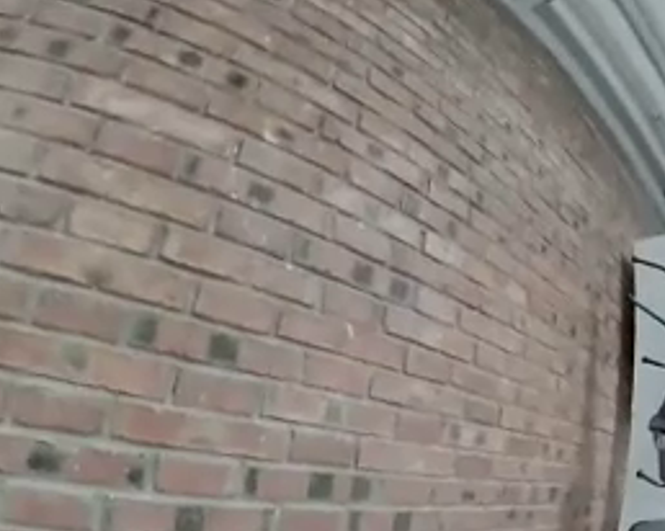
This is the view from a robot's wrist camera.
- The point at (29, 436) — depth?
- The point at (29, 436) sits 0.365 m from the camera.
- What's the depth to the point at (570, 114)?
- Judging by eye, the point at (570, 114) is 1.354 m from the camera.
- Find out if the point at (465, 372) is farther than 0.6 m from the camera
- Yes
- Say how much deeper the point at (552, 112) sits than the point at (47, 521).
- Measured from the camera, the point at (552, 112) sits behind the point at (47, 521) by 0.921 m.
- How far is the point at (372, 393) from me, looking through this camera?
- The point at (372, 393) has a depth from the camera of 0.612 m.
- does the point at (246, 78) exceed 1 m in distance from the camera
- No
